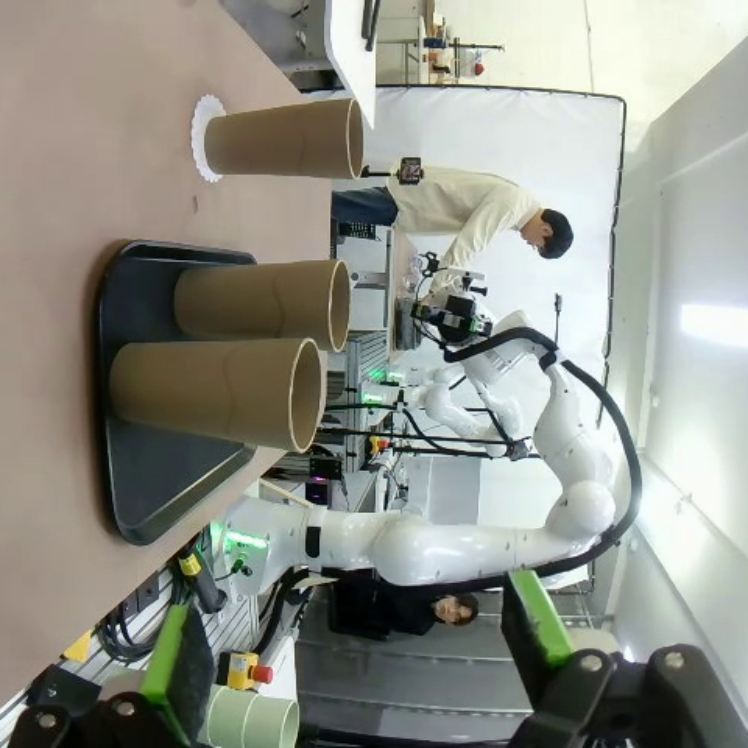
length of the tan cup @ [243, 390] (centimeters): 17
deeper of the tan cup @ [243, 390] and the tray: tray
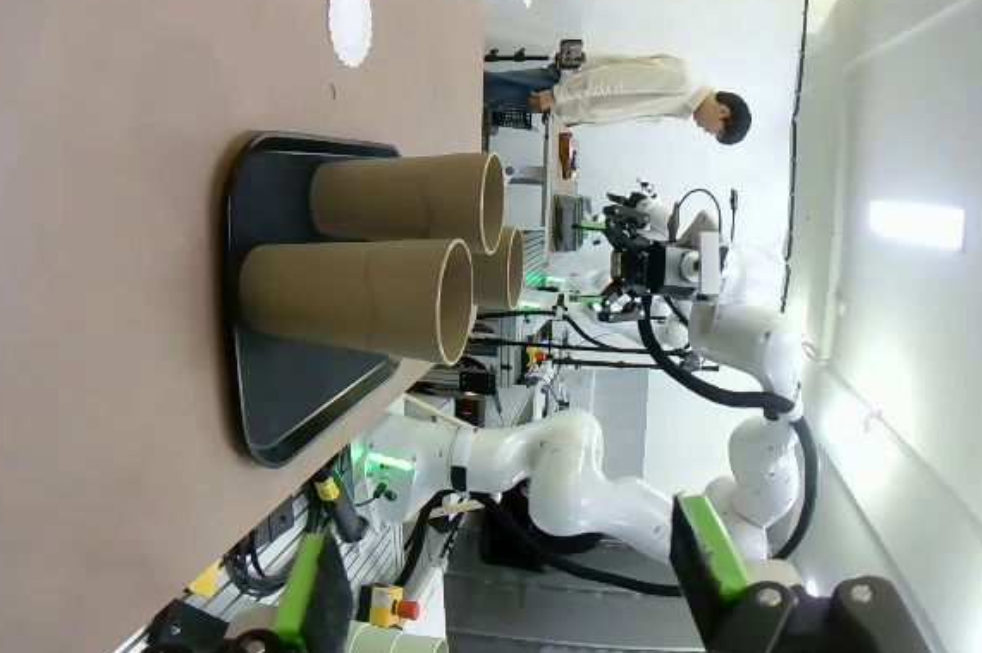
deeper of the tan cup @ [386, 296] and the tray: tray
